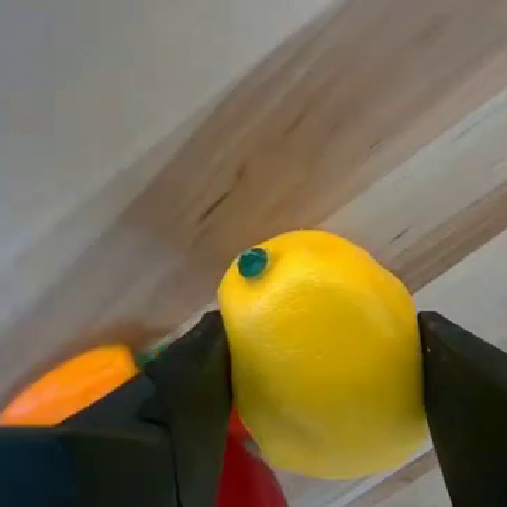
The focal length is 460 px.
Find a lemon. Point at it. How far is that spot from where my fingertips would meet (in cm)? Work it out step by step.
Where the fingertips would meet: pixel (325, 337), depth ≈ 11.0 cm
Lemon: pixel (316, 304), depth ≈ 9.0 cm
Ahead = object depth − fingertip depth = 9.0 − 11.0 = -2.0 cm
Right of the fingertips ≈ -0.4 cm
Down from the fingertips ≈ -1.0 cm
Straight-line distance = √(ahead² + right² + down²) = √((-2.0)² + (-0.4)² + (-1.0)²) = 2.3 cm
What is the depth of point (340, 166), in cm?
11.8
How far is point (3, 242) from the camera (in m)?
0.105
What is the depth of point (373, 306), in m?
0.092
